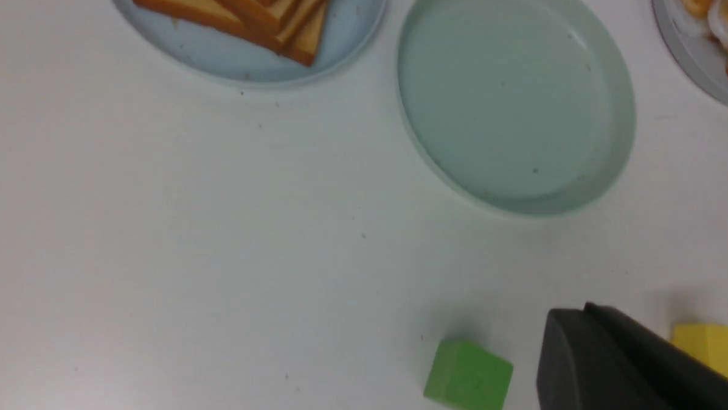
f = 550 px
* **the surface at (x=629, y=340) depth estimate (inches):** 3.8
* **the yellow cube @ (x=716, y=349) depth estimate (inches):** 13.9
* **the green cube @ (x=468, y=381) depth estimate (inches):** 12.0
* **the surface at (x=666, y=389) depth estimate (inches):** 3.3
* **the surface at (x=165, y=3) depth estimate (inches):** 13.3
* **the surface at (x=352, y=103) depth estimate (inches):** 14.7
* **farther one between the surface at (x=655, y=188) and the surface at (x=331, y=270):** surface at (x=655, y=188)
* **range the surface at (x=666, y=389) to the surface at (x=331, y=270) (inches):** 10.3
